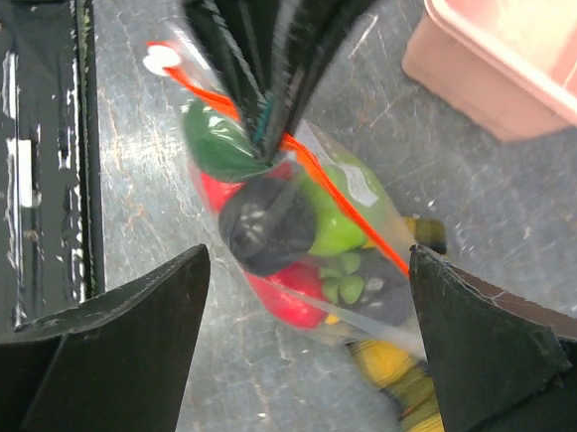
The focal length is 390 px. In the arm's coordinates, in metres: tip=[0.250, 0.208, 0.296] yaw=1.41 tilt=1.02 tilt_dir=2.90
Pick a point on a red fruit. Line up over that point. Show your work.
Red fruit: at (298, 277)
Spot straight below the gripper: (286, 252)
Gap right in the picture ≈ 0.010 m
Gap up in the picture ≈ -0.018 m
Picture right, in the arm's axes = (cos(yaw), sin(yaw)) = (cos(1.41), sin(1.41)) = (0.160, 0.987)
Picture up, in the arm's axes = (-sin(yaw), cos(yaw)) = (-0.987, 0.160)
Move = gap right × picture right + gap up × picture up = 0.010 × (0.160, 0.987) + (-0.018) × (-0.987, 0.160) = (0.019, 0.007) m
New position = tip + move = (0.250, 0.208) + (0.019, 0.007) = (0.269, 0.215) m
Distance to move = √(0.019² + 0.007²) = 0.02025 m
Lined up already (within 0.02 m)? 0.02025 ≥ 0.02, so no
